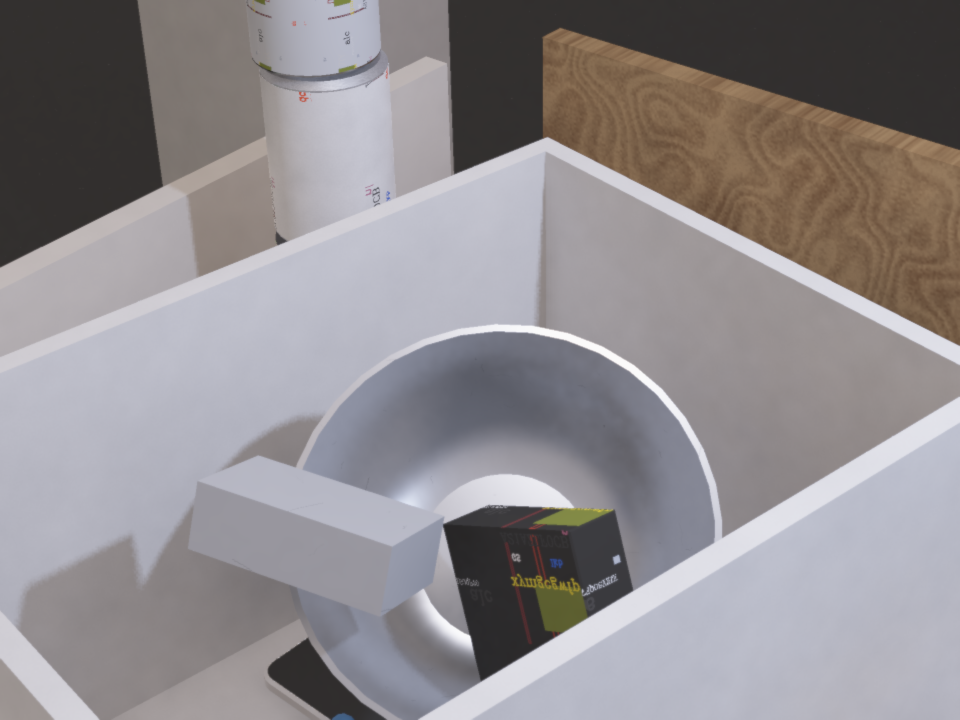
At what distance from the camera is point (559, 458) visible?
2.736ft

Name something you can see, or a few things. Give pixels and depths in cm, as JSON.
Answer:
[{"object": "box", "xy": [533, 575], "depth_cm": 73.6}, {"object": "block", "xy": [316, 534], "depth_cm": 71.6}]

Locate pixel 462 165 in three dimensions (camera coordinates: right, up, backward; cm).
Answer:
(-2.9, 32.5, -299.4)

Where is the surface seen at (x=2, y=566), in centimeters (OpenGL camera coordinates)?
(-21.5, -9.3, -80.6)

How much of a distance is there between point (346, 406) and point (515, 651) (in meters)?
0.133

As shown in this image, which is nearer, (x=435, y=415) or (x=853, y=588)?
(x=853, y=588)

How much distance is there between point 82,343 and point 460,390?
6.75 inches

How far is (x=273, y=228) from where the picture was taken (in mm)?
1195

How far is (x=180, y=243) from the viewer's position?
1.132 metres

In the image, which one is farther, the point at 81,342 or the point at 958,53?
the point at 958,53

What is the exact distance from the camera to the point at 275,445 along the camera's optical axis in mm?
885

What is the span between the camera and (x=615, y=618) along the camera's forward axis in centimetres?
62.4

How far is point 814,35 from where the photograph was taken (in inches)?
134.01

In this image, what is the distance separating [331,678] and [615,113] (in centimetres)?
51.4

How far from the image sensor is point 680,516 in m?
0.797

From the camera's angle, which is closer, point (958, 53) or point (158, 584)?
point (158, 584)

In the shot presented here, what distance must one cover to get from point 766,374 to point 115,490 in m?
0.310

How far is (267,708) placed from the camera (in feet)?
2.939
